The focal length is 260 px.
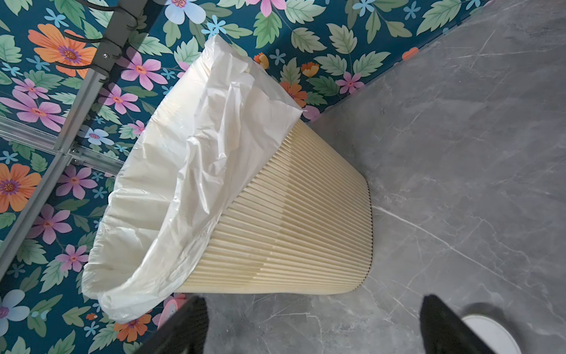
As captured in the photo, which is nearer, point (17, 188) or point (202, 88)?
point (202, 88)

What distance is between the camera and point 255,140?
0.230 m

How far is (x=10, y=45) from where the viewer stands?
0.528 meters

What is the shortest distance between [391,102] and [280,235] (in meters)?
0.339

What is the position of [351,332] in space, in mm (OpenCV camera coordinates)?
(102, 209, 374)

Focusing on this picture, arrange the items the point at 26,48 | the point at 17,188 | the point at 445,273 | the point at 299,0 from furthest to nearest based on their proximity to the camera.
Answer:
the point at 17,188, the point at 26,48, the point at 299,0, the point at 445,273

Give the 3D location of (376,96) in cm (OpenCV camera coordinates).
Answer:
(18.9, -15.0, 49.2)

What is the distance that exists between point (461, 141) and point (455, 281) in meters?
0.177

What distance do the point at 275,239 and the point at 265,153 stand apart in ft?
0.264

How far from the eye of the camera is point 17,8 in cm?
46.9

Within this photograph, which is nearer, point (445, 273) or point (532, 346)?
point (532, 346)

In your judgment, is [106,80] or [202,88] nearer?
[202,88]

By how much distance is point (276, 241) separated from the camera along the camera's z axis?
259mm

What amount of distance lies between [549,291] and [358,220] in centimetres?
21.0

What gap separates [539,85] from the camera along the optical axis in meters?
0.293

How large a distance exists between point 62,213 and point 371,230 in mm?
814

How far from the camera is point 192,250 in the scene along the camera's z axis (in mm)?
204

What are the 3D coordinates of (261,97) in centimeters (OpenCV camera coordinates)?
(-1.8, -6.9, 23.6)

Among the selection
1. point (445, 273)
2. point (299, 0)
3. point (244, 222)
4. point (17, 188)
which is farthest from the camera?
point (17, 188)

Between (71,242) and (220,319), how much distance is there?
1.531 feet

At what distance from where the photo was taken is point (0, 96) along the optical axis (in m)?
0.644

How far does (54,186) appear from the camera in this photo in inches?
28.94

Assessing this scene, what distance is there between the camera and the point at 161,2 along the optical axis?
0.439m
